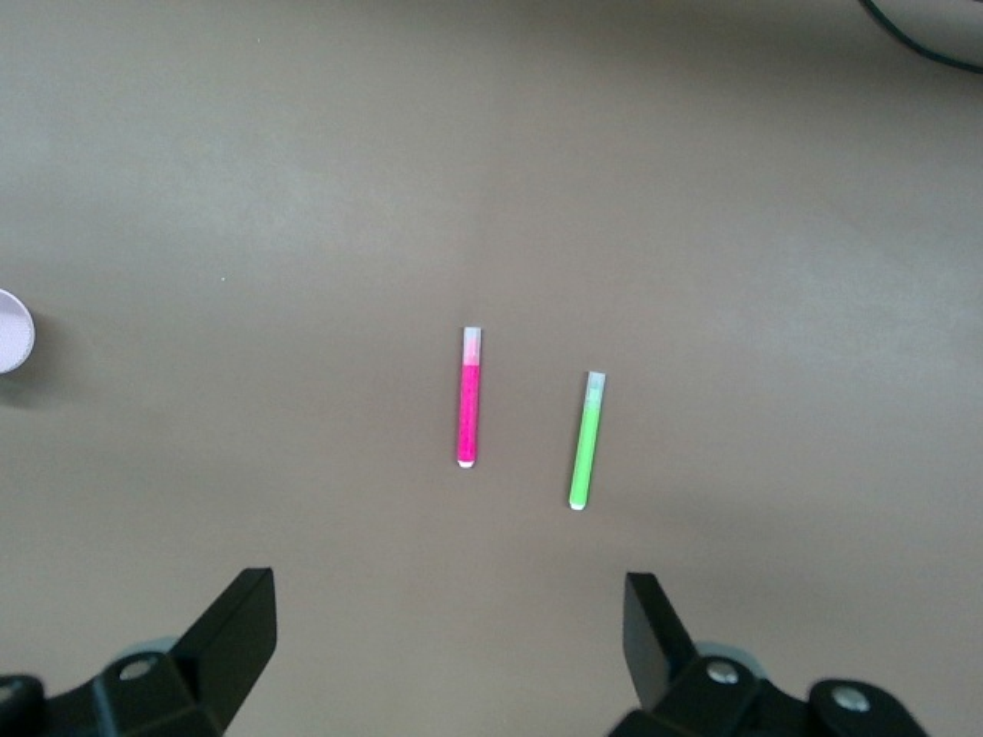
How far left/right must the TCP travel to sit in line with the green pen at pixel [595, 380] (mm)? right by 108mm
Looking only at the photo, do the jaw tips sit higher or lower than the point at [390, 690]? higher
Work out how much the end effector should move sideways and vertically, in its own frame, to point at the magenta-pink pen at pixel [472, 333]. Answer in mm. left by 7mm and up by 48mm
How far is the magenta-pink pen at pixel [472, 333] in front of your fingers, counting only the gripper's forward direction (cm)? 40.2cm
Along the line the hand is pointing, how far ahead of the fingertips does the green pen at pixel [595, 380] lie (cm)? 39.4cm
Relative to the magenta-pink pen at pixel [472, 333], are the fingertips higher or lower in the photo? lower
